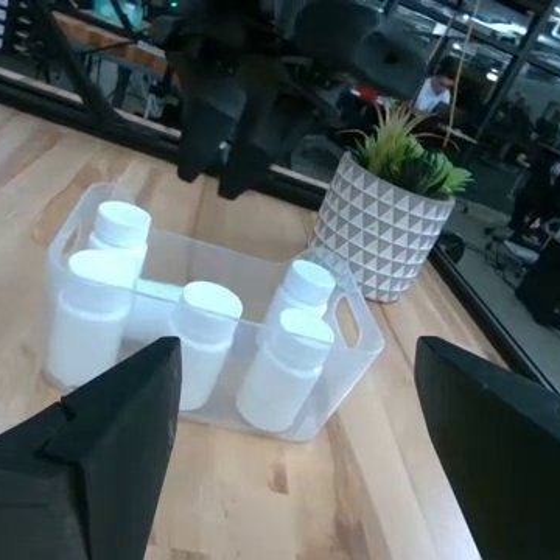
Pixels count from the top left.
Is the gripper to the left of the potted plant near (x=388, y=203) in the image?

Yep.

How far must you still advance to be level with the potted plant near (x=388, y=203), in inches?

About 15.8 in.

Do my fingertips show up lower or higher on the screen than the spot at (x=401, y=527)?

Higher.

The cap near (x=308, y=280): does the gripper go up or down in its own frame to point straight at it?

Down.

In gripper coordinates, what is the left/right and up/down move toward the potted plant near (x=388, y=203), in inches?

Right: 4.5 in and down: 2.0 in.

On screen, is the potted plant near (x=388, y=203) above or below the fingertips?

Above.

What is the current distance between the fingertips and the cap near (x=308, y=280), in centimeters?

About 21.6 cm.

